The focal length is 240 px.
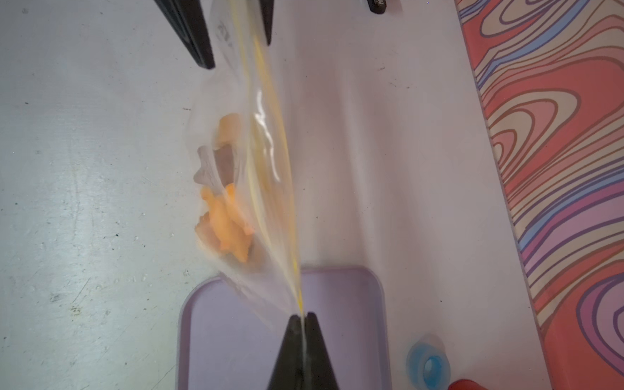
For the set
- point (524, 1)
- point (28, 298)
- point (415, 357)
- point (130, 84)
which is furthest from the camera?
point (524, 1)

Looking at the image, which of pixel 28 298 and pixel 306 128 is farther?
pixel 306 128

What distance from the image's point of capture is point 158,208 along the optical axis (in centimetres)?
23.3

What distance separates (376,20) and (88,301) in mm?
496

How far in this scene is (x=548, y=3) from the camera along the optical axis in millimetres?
381

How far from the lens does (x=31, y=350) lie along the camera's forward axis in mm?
186

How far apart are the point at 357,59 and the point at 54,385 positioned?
0.46 metres

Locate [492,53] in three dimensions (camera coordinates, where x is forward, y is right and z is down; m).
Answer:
(0.452, 0.338, -0.248)

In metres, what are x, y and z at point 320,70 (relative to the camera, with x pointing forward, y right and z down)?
(0.330, 0.011, -0.163)

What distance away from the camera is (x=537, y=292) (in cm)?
42.1

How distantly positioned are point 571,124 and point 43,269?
667 millimetres

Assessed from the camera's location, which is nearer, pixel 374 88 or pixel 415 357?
pixel 415 357

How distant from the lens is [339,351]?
77 millimetres

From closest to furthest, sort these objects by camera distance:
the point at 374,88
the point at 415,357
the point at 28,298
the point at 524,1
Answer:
the point at 28,298, the point at 415,357, the point at 374,88, the point at 524,1

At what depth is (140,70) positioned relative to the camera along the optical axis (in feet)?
0.81

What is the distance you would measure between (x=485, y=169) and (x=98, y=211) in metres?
0.54

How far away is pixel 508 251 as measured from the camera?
0.41 meters

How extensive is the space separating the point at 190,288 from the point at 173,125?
15.9 centimetres

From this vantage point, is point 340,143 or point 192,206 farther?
point 340,143

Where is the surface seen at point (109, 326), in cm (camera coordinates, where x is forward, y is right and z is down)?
(20.6, -17.7, 10.7)

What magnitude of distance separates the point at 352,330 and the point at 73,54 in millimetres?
401

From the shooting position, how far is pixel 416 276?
0.33 m

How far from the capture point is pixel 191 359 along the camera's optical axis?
22.2cm
